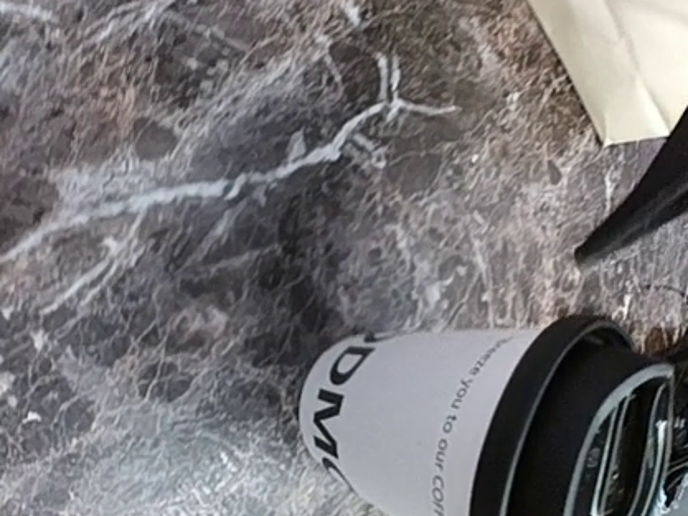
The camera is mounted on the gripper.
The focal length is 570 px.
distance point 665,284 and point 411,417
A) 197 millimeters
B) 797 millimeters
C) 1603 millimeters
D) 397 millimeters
D
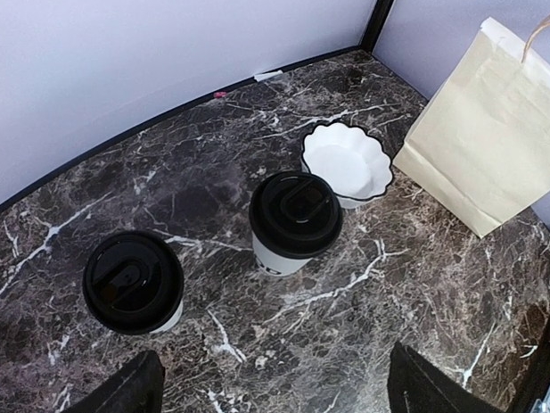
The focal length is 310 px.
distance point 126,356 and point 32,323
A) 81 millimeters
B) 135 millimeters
B
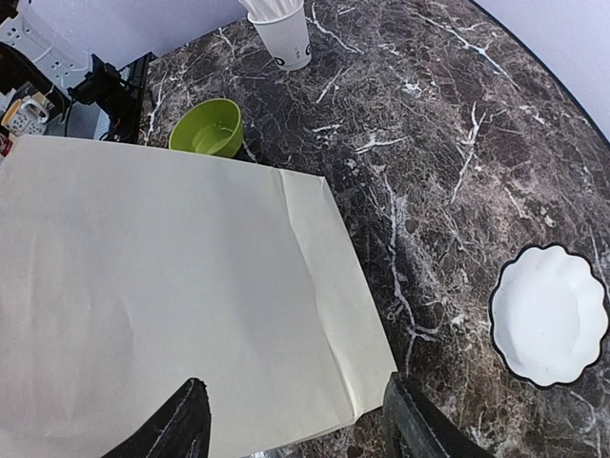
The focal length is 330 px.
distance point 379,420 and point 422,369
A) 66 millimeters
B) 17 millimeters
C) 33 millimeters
A
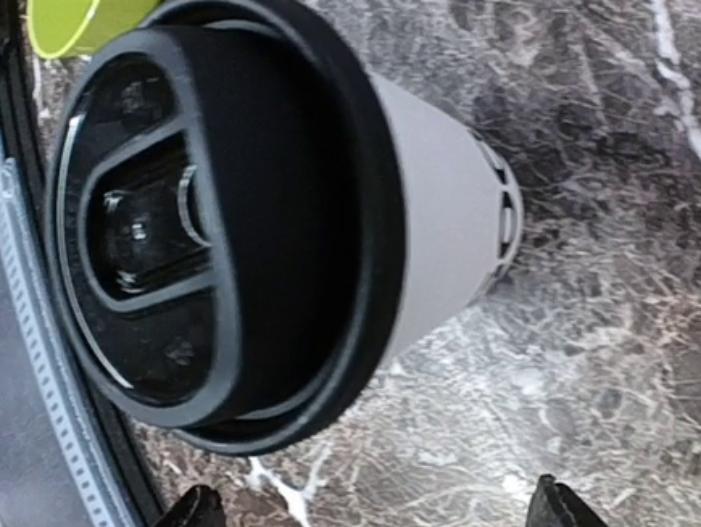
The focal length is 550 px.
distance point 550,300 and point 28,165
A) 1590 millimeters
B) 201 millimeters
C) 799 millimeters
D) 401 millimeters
D
